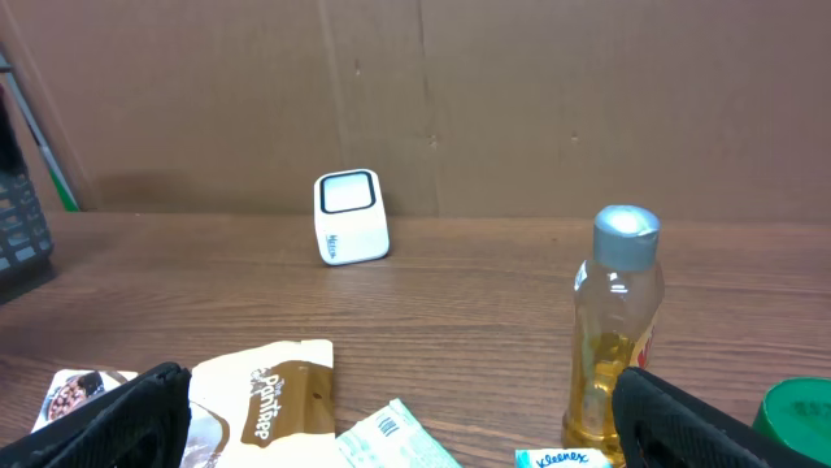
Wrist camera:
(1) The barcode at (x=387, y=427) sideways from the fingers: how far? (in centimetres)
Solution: left 1.7 centimetres
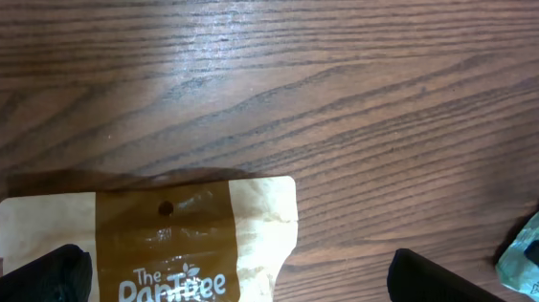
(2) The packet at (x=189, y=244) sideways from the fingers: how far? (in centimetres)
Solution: left 2.2 centimetres
